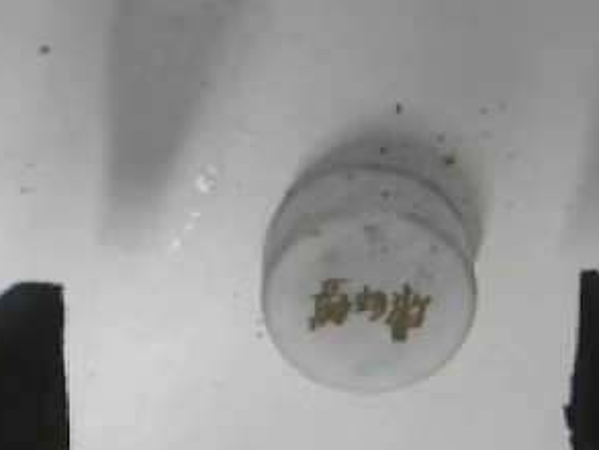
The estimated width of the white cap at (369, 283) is 2.7 cm.
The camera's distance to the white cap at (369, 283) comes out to 12.9 cm.
